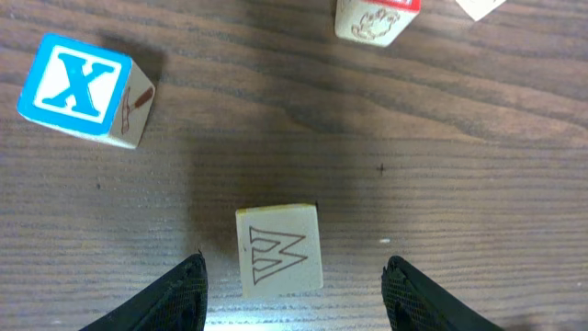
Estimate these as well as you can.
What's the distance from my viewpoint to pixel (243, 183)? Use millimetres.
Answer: 138
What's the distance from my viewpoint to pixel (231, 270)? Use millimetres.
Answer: 134
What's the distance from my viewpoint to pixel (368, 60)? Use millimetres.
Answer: 155
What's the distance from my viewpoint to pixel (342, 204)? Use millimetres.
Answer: 145
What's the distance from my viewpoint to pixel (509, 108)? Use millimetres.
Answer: 167
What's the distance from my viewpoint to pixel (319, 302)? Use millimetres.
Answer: 139
